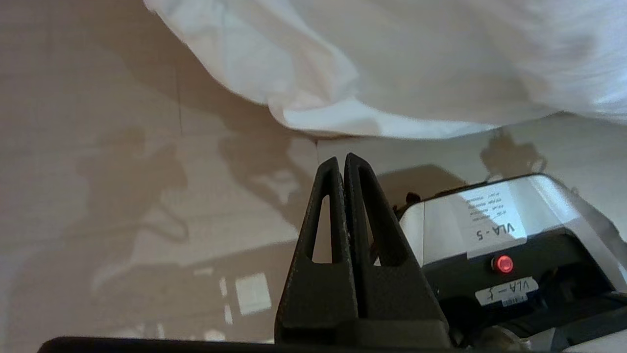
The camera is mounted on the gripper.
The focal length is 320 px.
Question: Tell me if point (573, 68) is beyond 40 centimetres from the camera. Write 1 for yes and 0 for no.
Answer: 0

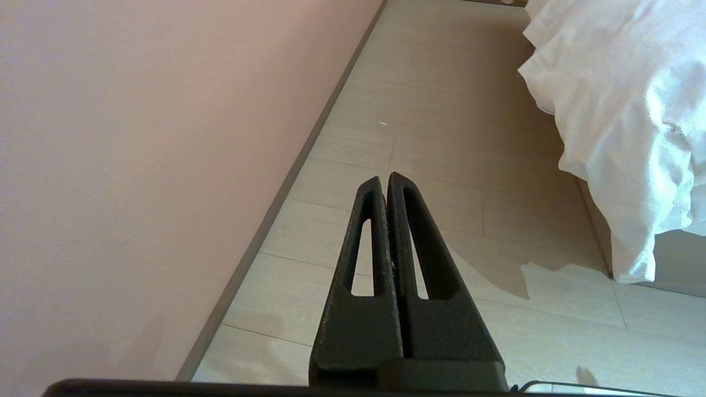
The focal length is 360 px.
Question: Tell me if point (59, 269) is beyond 80 centimetres from the camera. Write 1 for yes and 0 for no.
Answer: 0

